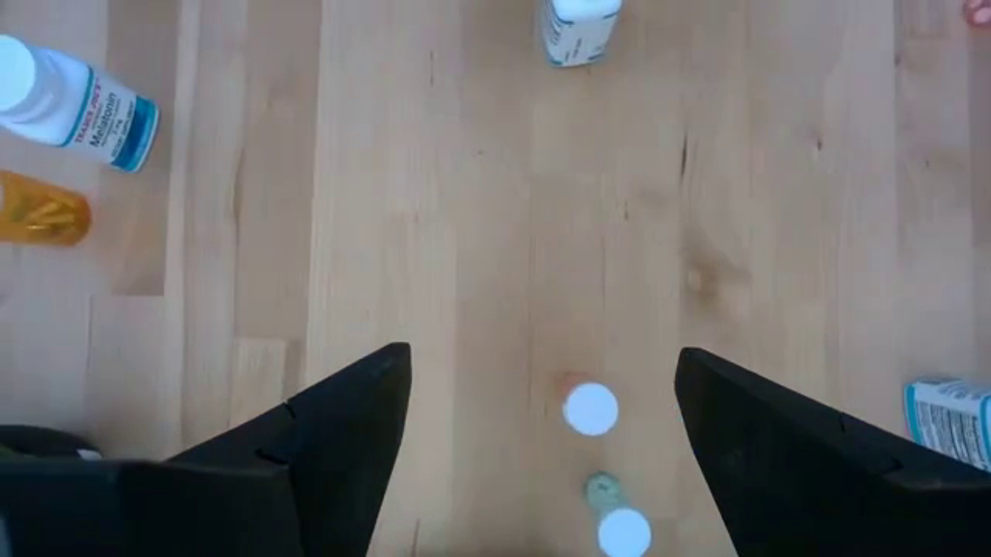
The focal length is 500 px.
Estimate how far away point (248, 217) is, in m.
0.322
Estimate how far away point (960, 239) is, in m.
0.319
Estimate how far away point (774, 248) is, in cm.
31.9
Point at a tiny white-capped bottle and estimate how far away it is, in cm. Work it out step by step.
Position in the image: (590, 409)
Endpoints: (571, 426), (598, 383)
Span in the image = √((598 − 571)² + (426 − 383)²) = 51 px
Actual span ≈ 2.6 cm
Distance = focal length × actual span / span in the image = 500 × 2.6 / 51 = 25.5 cm
